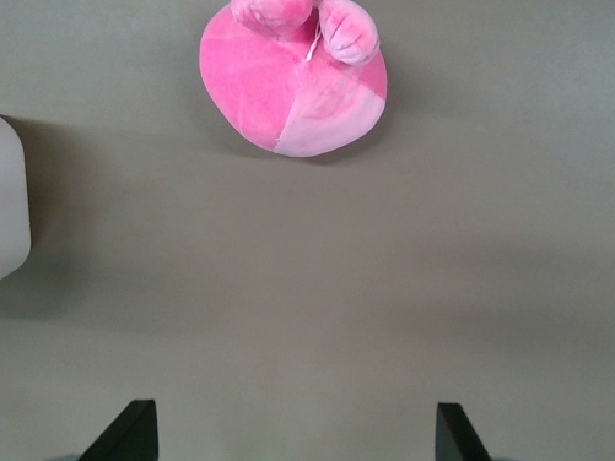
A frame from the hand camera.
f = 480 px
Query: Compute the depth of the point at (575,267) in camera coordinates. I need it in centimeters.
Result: Approximately 57.4 cm.
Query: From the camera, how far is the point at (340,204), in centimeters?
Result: Approximately 57.3 cm.
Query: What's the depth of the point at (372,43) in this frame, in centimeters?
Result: Approximately 35.5 cm.
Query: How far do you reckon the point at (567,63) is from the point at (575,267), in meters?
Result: Approximately 0.245 m.
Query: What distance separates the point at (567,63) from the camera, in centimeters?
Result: Approximately 51.7 cm.
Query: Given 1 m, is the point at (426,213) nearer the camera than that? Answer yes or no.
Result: Yes.
